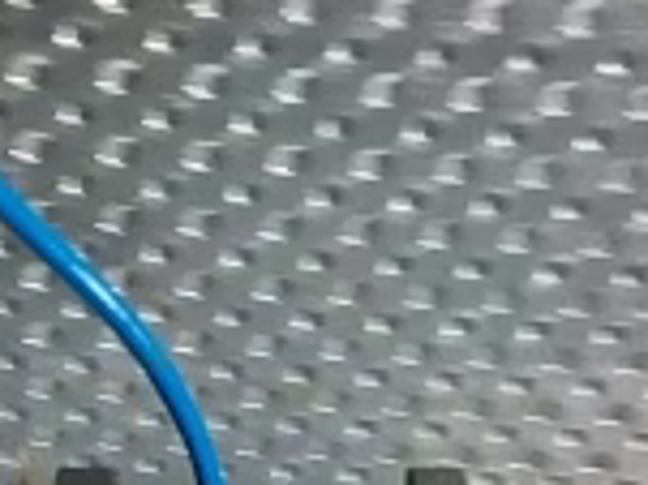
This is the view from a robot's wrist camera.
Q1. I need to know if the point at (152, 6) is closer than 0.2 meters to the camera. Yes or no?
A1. no

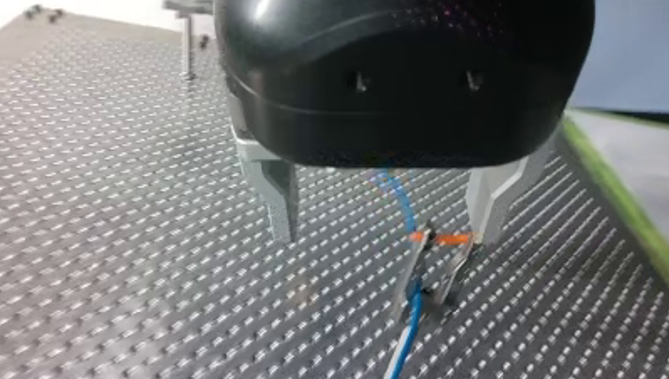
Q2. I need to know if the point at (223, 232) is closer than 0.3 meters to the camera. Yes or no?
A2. no

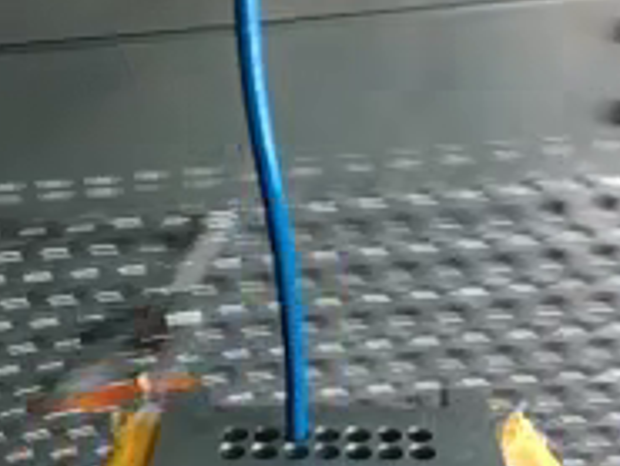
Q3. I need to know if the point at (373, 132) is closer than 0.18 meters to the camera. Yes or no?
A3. no

